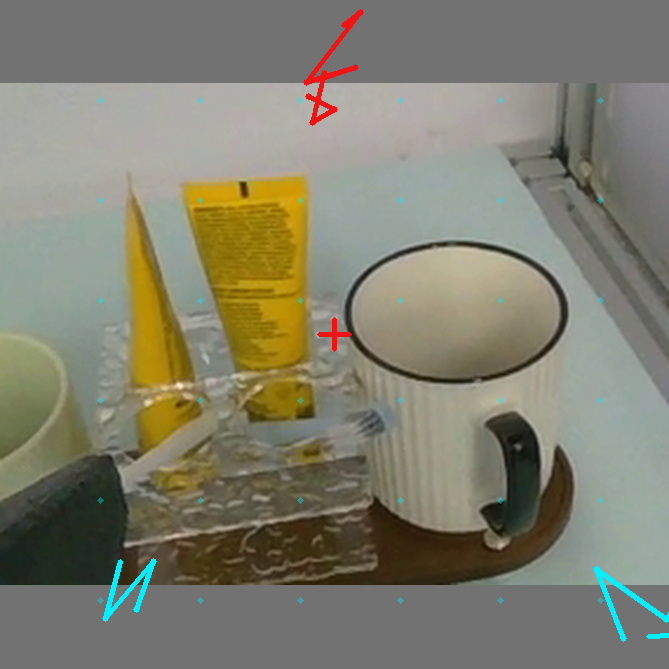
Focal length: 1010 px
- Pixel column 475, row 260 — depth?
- about 0.434 m
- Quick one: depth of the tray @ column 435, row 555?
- about 0.431 m
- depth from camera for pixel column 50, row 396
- about 0.421 m
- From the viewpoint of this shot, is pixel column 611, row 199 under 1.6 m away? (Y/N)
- Y
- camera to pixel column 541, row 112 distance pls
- about 0.784 m
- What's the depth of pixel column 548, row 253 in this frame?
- about 0.636 m
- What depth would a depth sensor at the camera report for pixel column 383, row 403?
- about 0.385 m
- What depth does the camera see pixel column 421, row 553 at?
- about 0.432 m
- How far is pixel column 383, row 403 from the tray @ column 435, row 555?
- about 0.086 m
